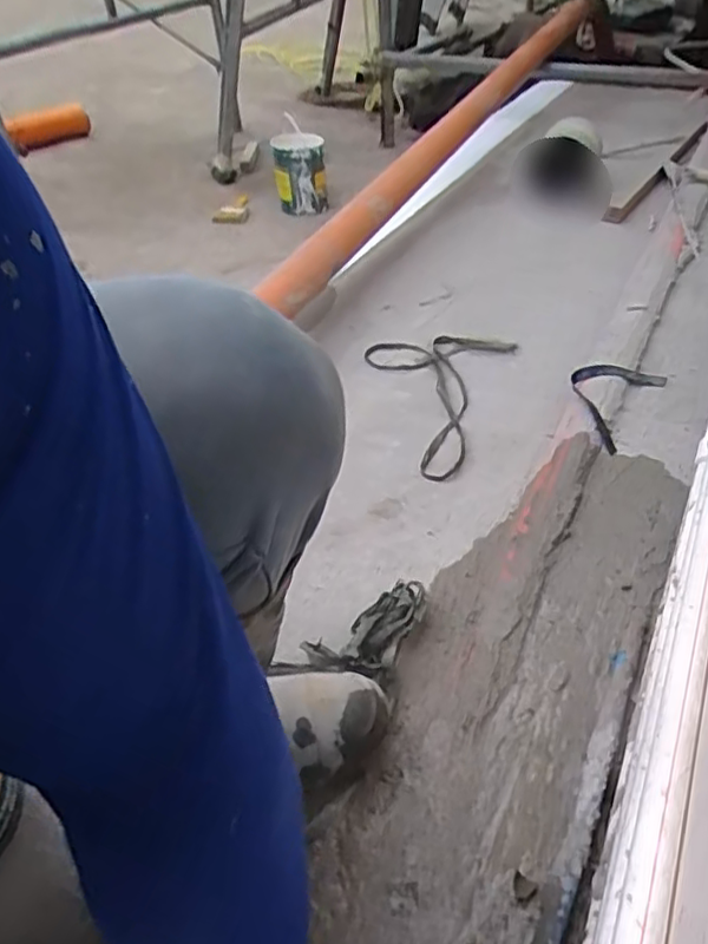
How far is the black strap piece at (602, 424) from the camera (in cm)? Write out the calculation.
Endpoints: (665, 377), (609, 455)
True size ≈ 15.5 cm
Size in pixels = √((665 − 609)² + (455 − 377)²) = 96 px
Focal length ≈ 710 px
Depth = focal length × true size ÷ size in pixels = 710 × 15.5 ÷ 96 = 114.6 cm
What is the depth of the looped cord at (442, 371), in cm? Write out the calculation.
Endpoints: (364, 352), (517, 351)
True size ≈ 25.2 cm
Size in pixels = √((517 − 364)² + (352 − 351)²) = 153 px
Depth = focal length × true size ÷ size in pixels = 710 × 25.2 ÷ 153 = 116.9 cm
